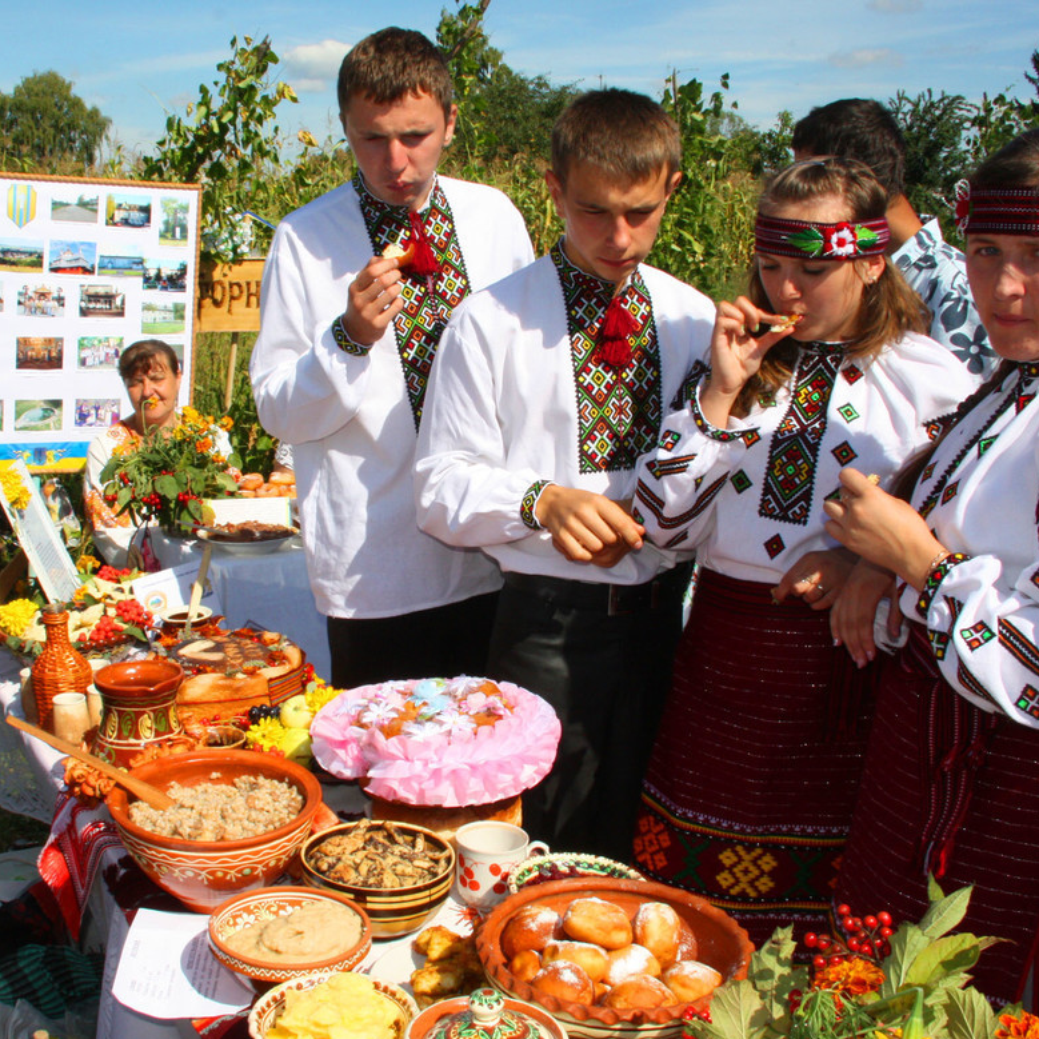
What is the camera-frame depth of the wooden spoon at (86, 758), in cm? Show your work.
Edges: (6, 717), (170, 806)
Actual size parallel to the image plane ≈ 34.8 cm
Size in the image = √((170 - 6)² + (806 - 717)²) = 187 px
Focal length ≈ 1050 px
Depth = focal length × actual size / size in the image = 1050 × 34.8 / 187 = 195.4 cm
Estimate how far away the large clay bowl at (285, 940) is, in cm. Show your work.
Edges: (211, 951), (367, 914)
Actual size parallel to the image plane ≈ 25.3 cm
Size in the image = √((367 - 211)² + (951 - 914)²) = 160 px
Depth = focal length × actual size / size in the image = 1050 × 25.3 / 160 = 166.0 cm
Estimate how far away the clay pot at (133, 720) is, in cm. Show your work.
Edges: (128, 661), (128, 768)
Actual size parallel to the image plane ≈ 24.0 cm
Size in the image = 768 - 661 = 107 px
Depth = focal length × actual size / size in the image = 1050 × 24.0 / 107 = 235.5 cm
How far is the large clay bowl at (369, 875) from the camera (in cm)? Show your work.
Edges: (303, 876), (454, 876)
Actual size parallel to the image plane ≈ 24.7 cm
Size in the image = 454 - 303 = 151 px
Depth = focal length × actual size / size in the image = 1050 × 24.7 / 151 = 171.8 cm
